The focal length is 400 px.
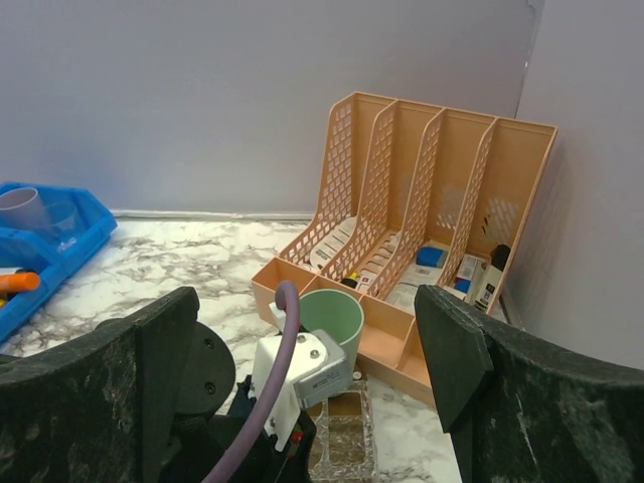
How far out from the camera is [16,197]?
0.80 metres

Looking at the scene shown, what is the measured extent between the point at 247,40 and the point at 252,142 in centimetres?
18.8

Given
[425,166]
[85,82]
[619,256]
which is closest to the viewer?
[619,256]

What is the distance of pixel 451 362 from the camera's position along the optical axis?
10.9 centimetres

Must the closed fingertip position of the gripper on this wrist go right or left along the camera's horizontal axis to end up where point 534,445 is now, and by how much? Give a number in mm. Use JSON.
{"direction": "right", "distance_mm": 44}

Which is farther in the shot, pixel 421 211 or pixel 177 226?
pixel 177 226

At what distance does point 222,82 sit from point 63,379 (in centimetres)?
73.7

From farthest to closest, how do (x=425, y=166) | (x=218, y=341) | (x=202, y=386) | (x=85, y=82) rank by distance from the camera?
1. (x=85, y=82)
2. (x=425, y=166)
3. (x=218, y=341)
4. (x=202, y=386)

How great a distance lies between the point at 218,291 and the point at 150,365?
2.043ft

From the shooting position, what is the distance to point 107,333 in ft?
0.32

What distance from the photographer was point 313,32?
2.161ft

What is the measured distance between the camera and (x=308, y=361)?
9.83 inches

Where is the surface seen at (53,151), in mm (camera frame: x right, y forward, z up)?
(-578, 838, 197)

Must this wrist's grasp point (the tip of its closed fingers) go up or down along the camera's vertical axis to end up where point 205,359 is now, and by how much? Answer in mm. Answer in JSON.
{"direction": "down", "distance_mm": 41}

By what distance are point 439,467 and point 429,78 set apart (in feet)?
1.98

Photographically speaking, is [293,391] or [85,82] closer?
[293,391]

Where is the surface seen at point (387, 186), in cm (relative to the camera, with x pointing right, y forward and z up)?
(11.9, 73.6, 10.5)

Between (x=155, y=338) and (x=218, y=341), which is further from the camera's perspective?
(x=218, y=341)

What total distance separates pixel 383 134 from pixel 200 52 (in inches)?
13.91

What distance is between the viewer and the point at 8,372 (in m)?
0.07

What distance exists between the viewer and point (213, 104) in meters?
0.75

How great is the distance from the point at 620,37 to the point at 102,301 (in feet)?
2.77

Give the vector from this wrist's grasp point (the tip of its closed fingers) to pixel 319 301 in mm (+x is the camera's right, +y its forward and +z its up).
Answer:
(1, 343, -53)

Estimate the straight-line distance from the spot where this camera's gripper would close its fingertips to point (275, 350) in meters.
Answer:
0.12

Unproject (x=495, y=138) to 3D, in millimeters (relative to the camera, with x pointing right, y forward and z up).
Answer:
(257, 590, 157)

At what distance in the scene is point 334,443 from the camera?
46.6cm

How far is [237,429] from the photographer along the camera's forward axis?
0.26 metres
